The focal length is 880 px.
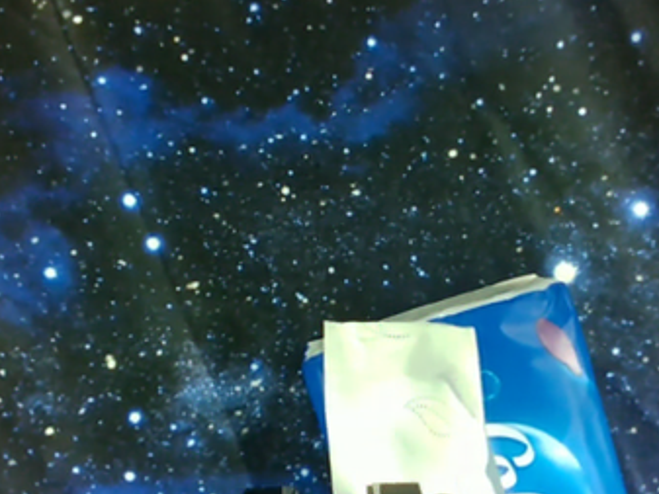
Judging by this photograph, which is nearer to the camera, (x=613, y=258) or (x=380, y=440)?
(x=380, y=440)

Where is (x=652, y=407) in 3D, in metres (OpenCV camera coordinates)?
(0.125, 0.062, 0.341)

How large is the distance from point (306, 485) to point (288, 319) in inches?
2.53

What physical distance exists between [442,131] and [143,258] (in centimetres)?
12.3

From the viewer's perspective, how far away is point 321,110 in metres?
0.335

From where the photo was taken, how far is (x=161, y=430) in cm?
33.4

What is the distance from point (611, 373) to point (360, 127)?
136 mm

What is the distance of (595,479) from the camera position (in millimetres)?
292

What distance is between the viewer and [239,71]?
1.095ft

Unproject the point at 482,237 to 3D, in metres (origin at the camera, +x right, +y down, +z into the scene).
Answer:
(0.059, -0.004, 0.338)

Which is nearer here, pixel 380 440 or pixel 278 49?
pixel 380 440

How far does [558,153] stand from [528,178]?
0.015 metres

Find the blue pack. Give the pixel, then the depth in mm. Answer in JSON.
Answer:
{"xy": [550, 424], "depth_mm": 291}

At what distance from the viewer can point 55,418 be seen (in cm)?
33.2

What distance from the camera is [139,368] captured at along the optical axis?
0.333 meters

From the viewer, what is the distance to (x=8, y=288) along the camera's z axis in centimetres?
33.1

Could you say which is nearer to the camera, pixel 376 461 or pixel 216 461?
pixel 376 461

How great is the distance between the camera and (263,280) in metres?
0.335
